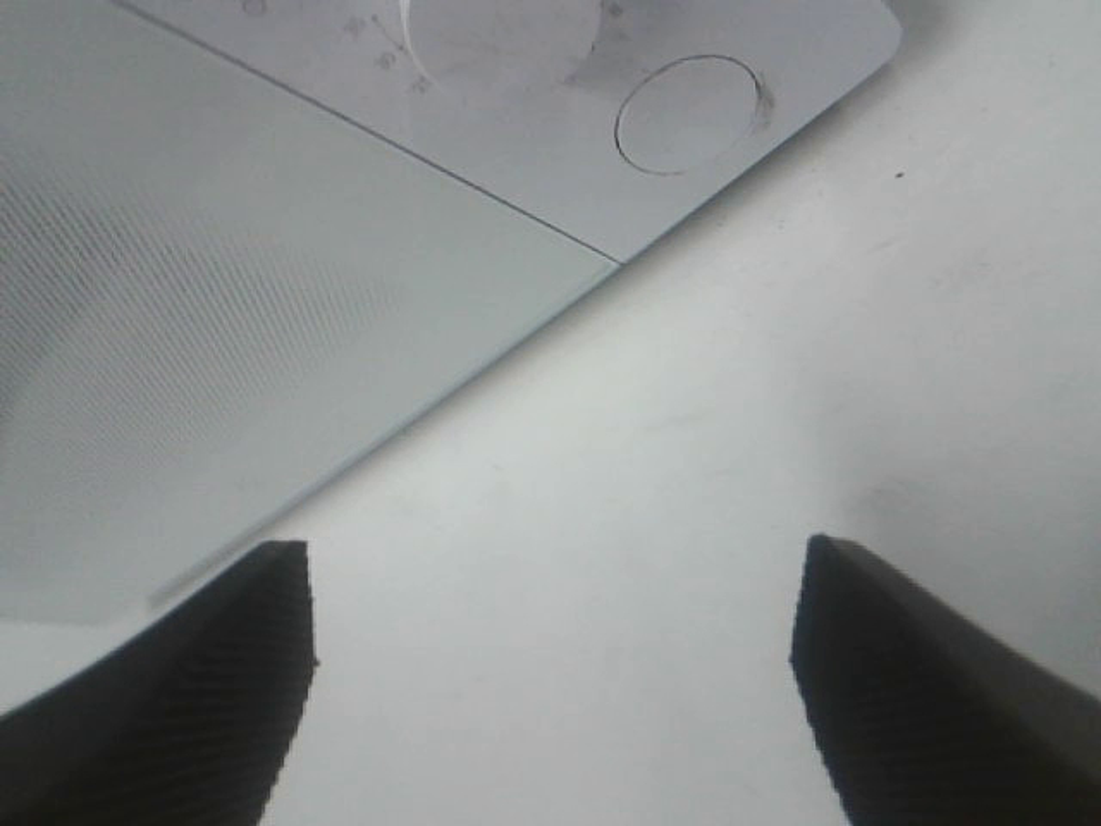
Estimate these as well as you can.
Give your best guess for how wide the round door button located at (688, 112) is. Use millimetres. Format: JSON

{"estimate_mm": 35}

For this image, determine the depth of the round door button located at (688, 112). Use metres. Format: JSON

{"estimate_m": 0.214}

